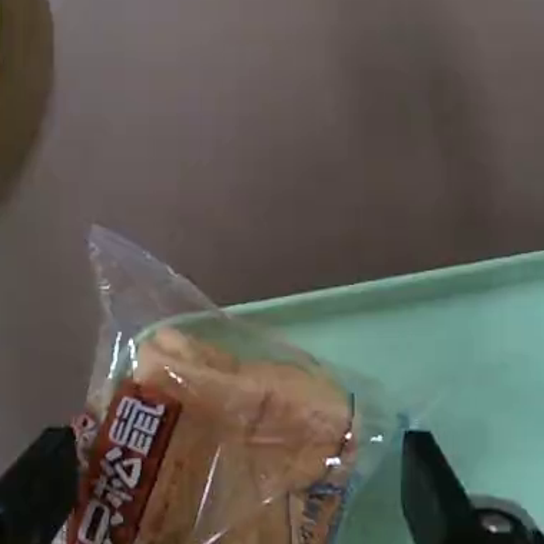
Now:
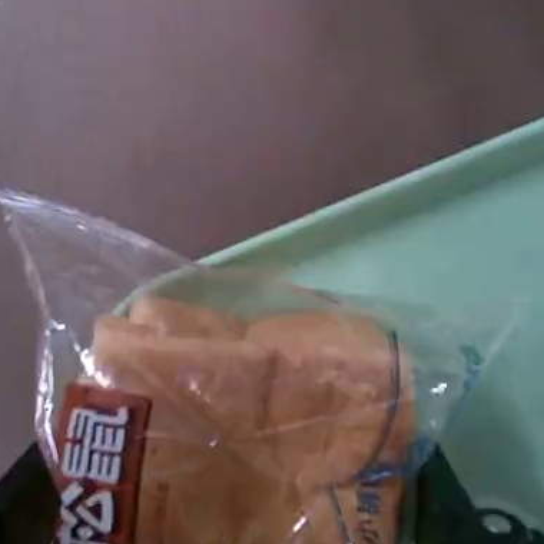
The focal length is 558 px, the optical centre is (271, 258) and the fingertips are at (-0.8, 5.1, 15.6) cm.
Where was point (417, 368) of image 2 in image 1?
[364, 421]
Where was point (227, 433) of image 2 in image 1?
[229, 437]
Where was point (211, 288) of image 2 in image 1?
[229, 331]
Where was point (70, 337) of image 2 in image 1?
[125, 344]
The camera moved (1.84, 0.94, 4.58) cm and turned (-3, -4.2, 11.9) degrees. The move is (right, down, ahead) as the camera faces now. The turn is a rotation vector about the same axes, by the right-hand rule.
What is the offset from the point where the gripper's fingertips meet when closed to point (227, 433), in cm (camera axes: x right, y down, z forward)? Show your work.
In image 1: (229, 437)
Lens distortion: small
With the camera's turn undone = (229, 437) rotated by (3, 4.2, -11.9) degrees = (304, 406)
Shift in x = 304 - 227 = 77 px
Pixels from centre = 304 - 271 = 33 px
Depth = (focal length * move right - pixels from centre * move ahead) / shift = (558 * 1.84 - 33 * 4.58) / 77 = (1026.72 - 151.14) / 77 = 875.58 / 77 = 11.4 cm
Right of the camera = (x - centre x) * depth / focal length = (227 - 271) * 11.4 / 558 = -0.9 cm
Down from the camera = (y - centre y) * depth / focal length = (433 - 258) * 11.4 / 558 = 3.6 cm
From the fingertips = (right, down, depth) - fingertips = (-0.9, 3.6, 11.4) - (-0.8, 5.1, 15.6) = (-0.1, -1.5, -4.2) cm
Would the fingertips close on that exact spot? no
